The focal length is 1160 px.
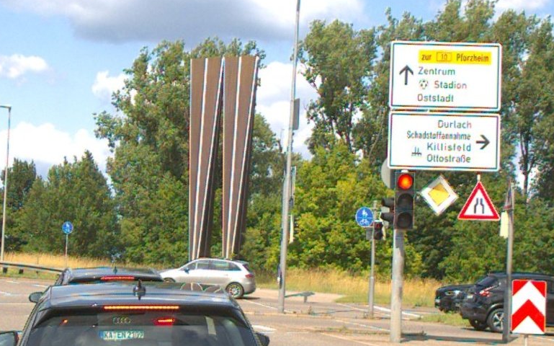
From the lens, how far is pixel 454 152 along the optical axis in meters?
24.1

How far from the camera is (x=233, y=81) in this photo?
64957 mm

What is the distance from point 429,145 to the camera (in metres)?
24.1

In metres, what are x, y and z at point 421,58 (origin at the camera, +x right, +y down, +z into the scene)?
(2.88, -2.20, 24.29)

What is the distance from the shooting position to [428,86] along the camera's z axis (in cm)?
2425

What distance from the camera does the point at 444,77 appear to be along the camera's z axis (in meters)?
24.3

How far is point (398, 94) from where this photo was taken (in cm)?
2420

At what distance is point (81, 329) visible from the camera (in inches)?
235

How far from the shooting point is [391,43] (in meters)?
24.4

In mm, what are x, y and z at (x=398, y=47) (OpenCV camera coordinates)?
(2427, -2421, 24337)

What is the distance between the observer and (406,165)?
79.0ft

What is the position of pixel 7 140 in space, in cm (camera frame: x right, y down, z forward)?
(-1390, -164, 5935)
